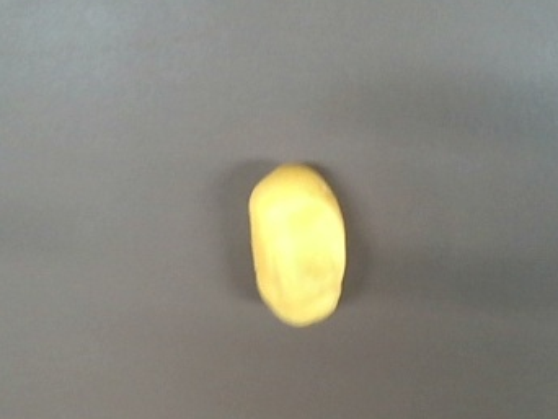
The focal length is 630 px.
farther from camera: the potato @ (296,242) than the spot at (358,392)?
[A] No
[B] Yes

[A]

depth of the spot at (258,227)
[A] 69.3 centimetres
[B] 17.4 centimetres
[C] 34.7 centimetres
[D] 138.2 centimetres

[C]

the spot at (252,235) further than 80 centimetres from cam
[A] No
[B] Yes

[A]

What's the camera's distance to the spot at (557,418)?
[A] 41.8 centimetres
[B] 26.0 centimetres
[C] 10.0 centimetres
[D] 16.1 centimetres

[A]

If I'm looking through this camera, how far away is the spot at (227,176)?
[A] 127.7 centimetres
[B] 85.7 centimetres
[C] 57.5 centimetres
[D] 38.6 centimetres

[D]

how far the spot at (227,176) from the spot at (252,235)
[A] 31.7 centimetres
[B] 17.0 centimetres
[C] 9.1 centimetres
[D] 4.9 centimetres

[D]

